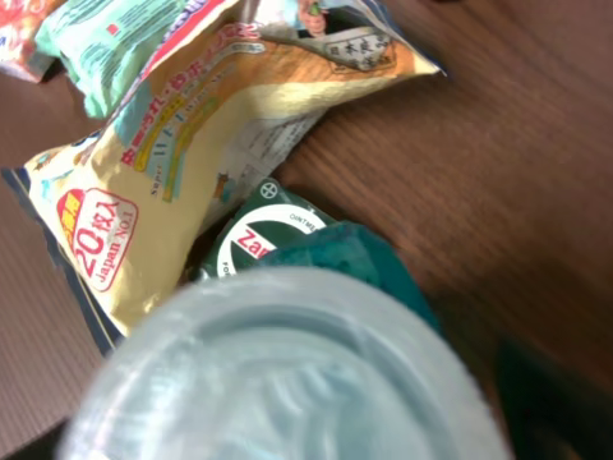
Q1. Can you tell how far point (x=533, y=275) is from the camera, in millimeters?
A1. 187

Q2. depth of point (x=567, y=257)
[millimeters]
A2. 186

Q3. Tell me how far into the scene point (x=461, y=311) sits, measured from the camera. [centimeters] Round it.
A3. 19

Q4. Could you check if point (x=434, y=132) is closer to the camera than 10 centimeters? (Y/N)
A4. N

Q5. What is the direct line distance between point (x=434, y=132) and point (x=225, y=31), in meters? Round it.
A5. 0.12

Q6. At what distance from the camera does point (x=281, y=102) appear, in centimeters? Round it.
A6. 19

